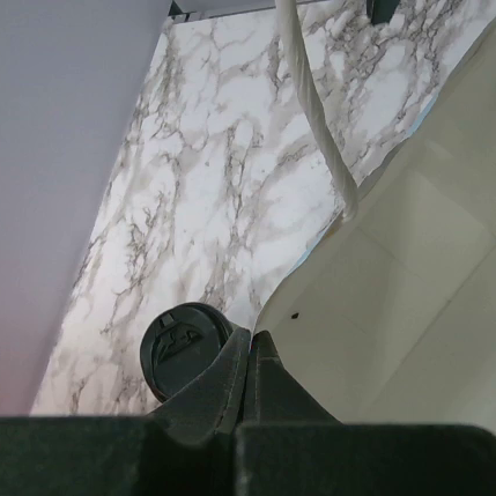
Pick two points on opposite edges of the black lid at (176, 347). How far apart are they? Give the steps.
Actual size ≈ 8.2 cm
Edges: (144, 375), (218, 311)
Size in pixels = √((218 - 144)² + (375 - 311)²) = 98 px
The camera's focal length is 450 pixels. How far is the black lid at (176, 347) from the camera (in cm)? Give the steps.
Distance from the camera = focal length · actual size / size in pixels = 450 · 8.2 / 98 = 37.7 cm
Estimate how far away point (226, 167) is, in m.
0.554
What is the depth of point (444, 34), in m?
0.463
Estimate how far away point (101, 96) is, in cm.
62.0
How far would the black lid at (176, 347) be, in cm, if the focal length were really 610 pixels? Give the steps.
Distance from the camera = focal length · actual size / size in pixels = 610 · 8.2 / 98 = 51.0 cm
